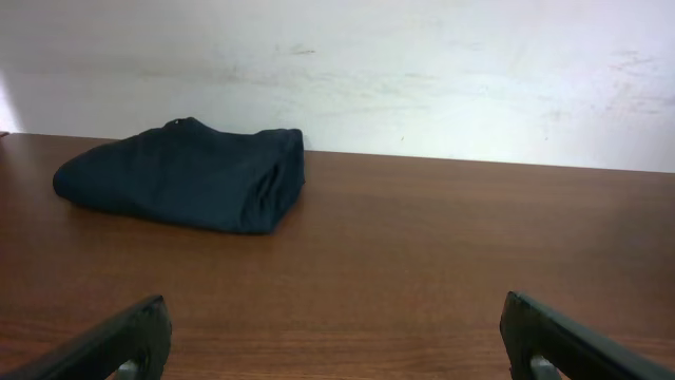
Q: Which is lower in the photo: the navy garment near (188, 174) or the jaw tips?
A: the jaw tips
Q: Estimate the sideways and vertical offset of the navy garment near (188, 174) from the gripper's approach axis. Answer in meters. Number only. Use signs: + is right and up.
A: (-0.187, -0.095)
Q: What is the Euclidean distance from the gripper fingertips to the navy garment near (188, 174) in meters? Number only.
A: 0.379
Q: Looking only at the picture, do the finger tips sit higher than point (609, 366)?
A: yes
